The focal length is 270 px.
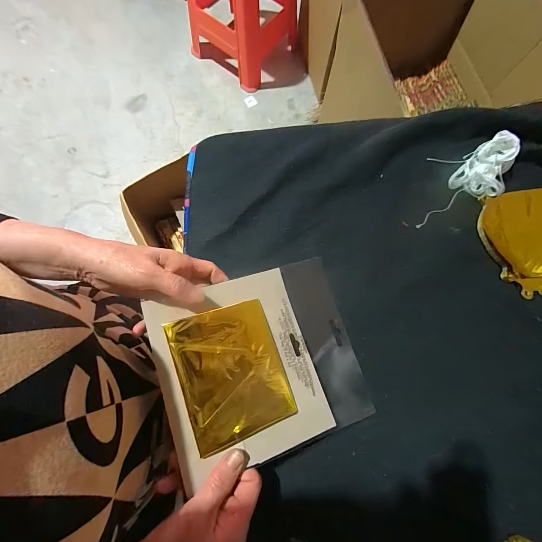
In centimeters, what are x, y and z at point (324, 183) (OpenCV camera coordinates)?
(7.4, -12.2, 38.0)

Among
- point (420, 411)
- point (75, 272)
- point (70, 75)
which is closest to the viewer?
point (75, 272)

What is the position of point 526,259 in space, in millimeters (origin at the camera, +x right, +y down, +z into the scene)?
(344, -16, 366)

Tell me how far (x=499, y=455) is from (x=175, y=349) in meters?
0.384

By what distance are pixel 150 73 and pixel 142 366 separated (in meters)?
1.469

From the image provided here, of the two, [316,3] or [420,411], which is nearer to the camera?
[420,411]

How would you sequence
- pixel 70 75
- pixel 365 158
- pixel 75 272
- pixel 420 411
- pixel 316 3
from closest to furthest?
1. pixel 75 272
2. pixel 420 411
3. pixel 365 158
4. pixel 316 3
5. pixel 70 75

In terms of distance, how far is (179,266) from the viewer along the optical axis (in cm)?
29.4

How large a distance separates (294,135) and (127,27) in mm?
1432

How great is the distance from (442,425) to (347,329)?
15.1 centimetres

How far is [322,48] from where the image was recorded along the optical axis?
46.36 inches

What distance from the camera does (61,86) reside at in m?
1.200

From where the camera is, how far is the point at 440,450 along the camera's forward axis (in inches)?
12.33

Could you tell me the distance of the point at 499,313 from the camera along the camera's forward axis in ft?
1.145

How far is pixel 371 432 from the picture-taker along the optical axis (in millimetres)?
323

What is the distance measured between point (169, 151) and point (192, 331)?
1115 millimetres

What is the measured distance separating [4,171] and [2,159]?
0.180 ft

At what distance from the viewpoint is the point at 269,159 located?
387mm

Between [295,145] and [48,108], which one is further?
[48,108]

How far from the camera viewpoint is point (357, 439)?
0.322 m

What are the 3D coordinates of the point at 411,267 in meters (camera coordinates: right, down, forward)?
(0.185, -0.005, 0.358)

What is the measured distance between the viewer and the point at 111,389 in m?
0.229
